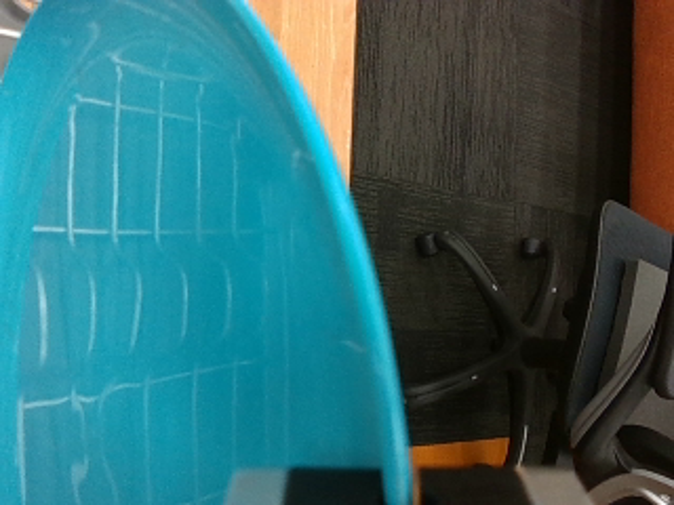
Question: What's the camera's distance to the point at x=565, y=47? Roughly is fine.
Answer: 6 ft

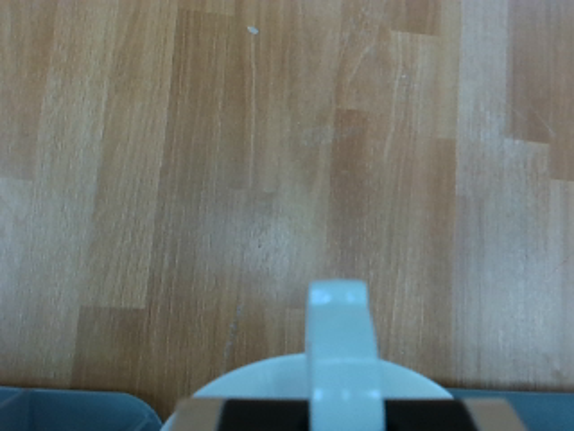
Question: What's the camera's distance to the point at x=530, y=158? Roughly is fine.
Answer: 1 ft

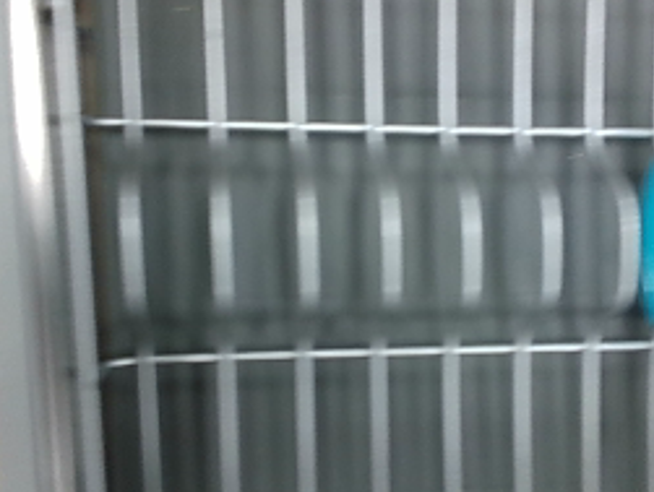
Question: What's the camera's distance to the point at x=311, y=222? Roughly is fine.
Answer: 1 ft

